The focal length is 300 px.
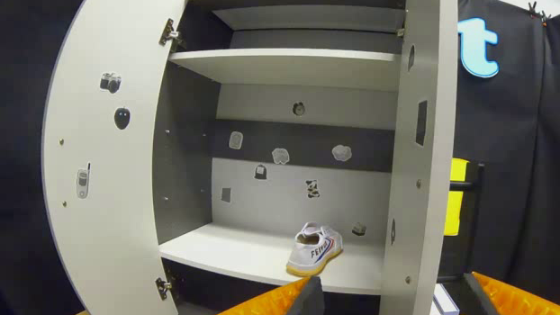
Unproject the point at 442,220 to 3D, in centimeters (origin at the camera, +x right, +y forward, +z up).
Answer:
(10.9, 17.2, -5.2)

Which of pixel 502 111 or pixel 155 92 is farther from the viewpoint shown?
pixel 502 111

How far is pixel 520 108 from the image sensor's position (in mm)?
782

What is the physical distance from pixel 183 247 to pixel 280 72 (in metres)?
0.487

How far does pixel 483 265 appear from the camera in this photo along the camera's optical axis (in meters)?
0.827

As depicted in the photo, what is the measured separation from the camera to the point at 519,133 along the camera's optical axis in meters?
0.786

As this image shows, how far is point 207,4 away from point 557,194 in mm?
1253

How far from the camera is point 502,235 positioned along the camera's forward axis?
2.646 ft

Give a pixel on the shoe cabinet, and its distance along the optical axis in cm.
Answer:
[280, 67], 57.8 cm

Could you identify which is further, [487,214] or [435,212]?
[487,214]

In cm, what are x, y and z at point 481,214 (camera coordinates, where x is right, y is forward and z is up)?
(70.6, 83.4, -25.0)

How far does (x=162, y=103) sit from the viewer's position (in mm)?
578

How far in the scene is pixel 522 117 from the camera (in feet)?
2.561

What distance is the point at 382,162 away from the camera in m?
0.698

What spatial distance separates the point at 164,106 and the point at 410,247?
1.835ft

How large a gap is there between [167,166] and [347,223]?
0.475 meters

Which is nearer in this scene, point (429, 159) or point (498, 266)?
point (429, 159)

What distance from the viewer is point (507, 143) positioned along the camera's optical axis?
0.800 m
